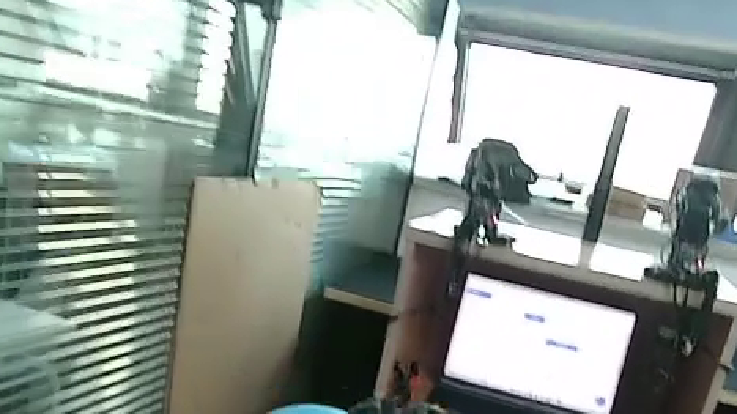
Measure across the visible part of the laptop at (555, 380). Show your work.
Actual size: about 31.9 cm
Edge pixels: (448, 355), (615, 395)
Apparent size = sqrt((615 - 448)^2 + (395 - 355)^2) = 172 px
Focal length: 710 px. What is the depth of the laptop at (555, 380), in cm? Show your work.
Depth = focal length * actual size / apparent size = 710 * 31.9 / 172 = 131.7 cm
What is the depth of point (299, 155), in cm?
138.3
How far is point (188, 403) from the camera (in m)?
1.176
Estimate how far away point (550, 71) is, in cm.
211.4
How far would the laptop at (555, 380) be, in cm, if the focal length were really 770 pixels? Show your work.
Depth = focal length * actual size / apparent size = 770 * 31.9 / 172 = 142.8 cm
